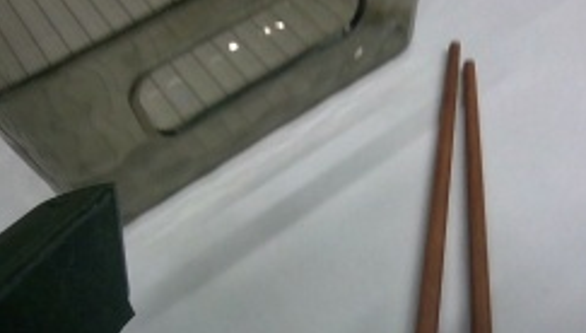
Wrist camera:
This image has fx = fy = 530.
**Question:** Is the spot at column 570, row 172 nearer to the camera than the spot at column 157, row 78, or the other way round?
**Answer:** spot at column 570, row 172

**Question:** Judging by depth only, is the spot at column 155, row 249 nearer to the viewer than the spot at column 567, row 61? (yes/no)
**Answer:** Yes.

**Question:** What distance separates the spot at column 442, row 319 from the spot at column 567, row 61 (cm)?
**Answer:** 13

**Question:** The spot at column 428, row 307 is how far from the camera (cm)?
**Answer:** 16

**Question:** Find the distance between the spot at column 522, row 206 and the camera. In cm, please.
**Answer:** 18

**Question:** Distance between the spot at column 155, row 249 and the spot at column 157, row 78 please
In cm, please.
**Answer:** 8

**Question:** From the spot at column 522, row 206, how far is the spot at column 428, row 307 (cm)?
**Answer:** 5

